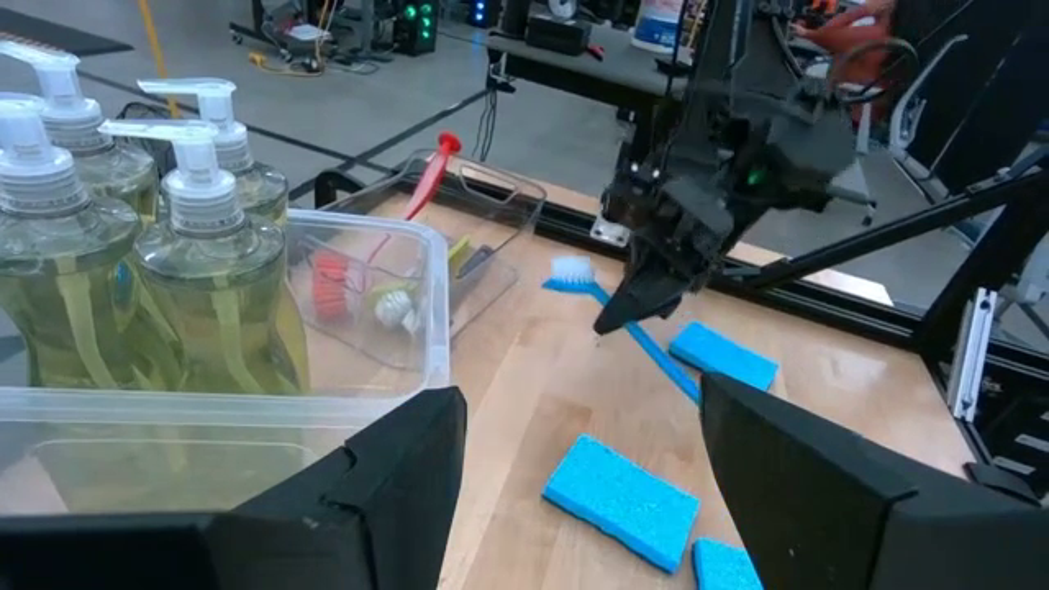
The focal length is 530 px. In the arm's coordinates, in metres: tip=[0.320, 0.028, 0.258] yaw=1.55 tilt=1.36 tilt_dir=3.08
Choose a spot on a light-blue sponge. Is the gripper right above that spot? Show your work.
Light-blue sponge: pixel (602, 489)
Going straight down, the gripper lands: below the picture
Error right in the picture ≈ 0.092 m
Error up in the picture ≈ 0.174 m
Picture right, in the arm's axes = (cos(yaw), sin(yaw)) = (cos(1.55), sin(1.55)) = (0.021, 1.000)
Picture up, in the arm's axes = (-sin(yaw), cos(yaw)) = (-1.000, 0.021)
Move = error right · picture right + error up · picture up = 0.092 · (0.021, 1.000) + 0.174 · (-1.000, 0.021) = (-0.172, 0.096) m
Target = tip + move = (0.320, 0.028) + (-0.172, 0.096) = (0.148, 0.124) m
Length of the move = √((-0.172)² + 0.096²) = 0.197 m
Lined up (within 0.02 m)? 0.197 ≥ 0.02, so no
